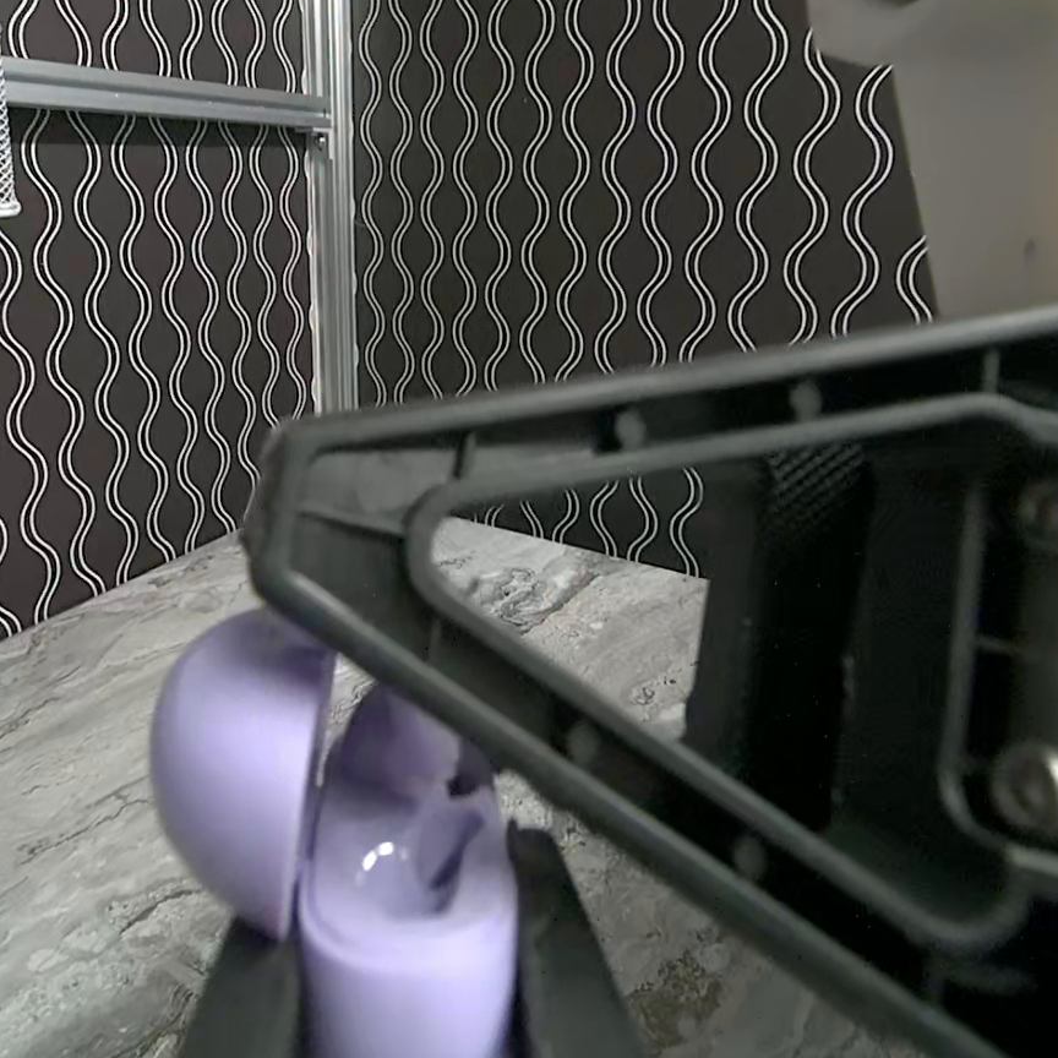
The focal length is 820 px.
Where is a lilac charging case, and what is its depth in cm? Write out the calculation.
Pixel: (355, 861)
Edges: (273, 937), (502, 820)
Size in pixels = √((502 − 273)² + (937 − 820)²) = 257 px
Physical size ≈ 2.1 cm
Distance = focal length × physical size / size in pixels = 820 × 2.1 / 257 = 6.7 cm
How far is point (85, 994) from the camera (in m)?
0.36
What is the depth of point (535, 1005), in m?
0.06
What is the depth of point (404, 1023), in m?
0.06
